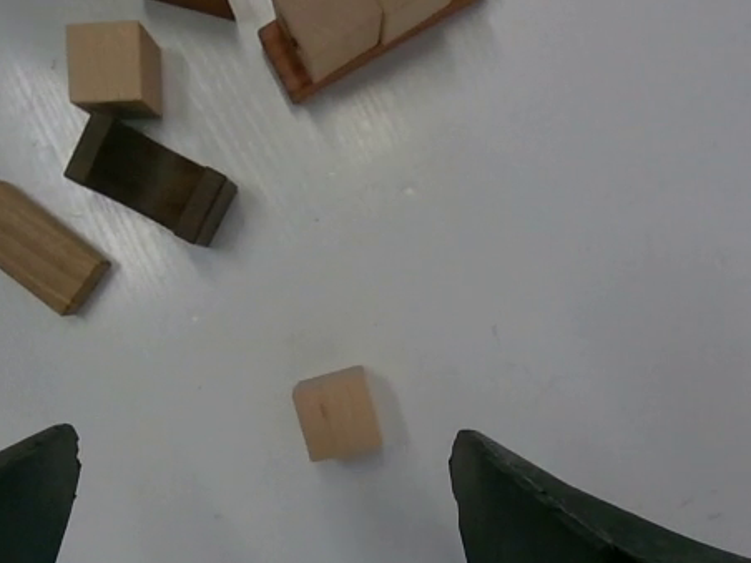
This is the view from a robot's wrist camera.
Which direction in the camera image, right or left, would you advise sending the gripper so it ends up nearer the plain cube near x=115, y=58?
Left
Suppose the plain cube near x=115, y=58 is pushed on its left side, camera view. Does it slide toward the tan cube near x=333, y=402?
Yes
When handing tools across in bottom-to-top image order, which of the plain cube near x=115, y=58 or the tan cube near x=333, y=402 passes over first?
The tan cube
